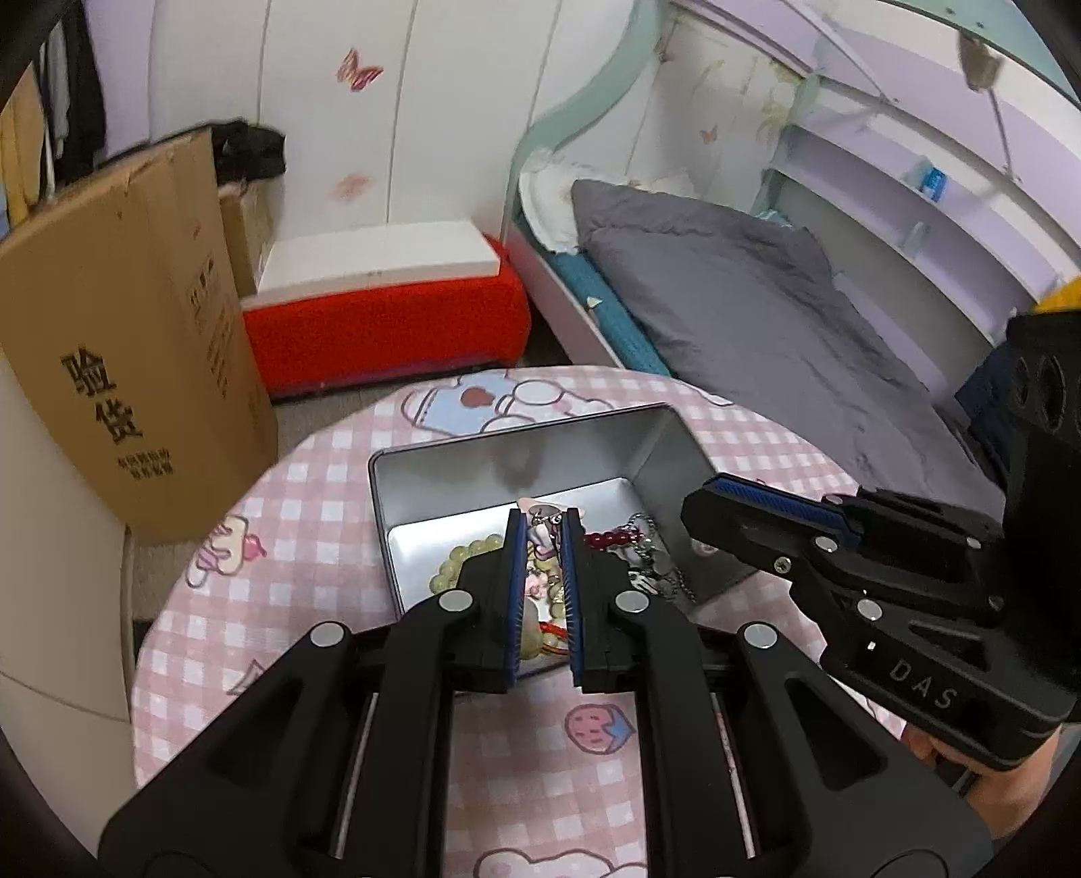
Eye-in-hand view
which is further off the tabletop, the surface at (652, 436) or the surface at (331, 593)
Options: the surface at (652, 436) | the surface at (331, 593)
the surface at (652, 436)
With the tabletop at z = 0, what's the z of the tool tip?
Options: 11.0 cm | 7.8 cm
7.8 cm
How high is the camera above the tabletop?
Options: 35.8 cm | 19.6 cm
19.6 cm
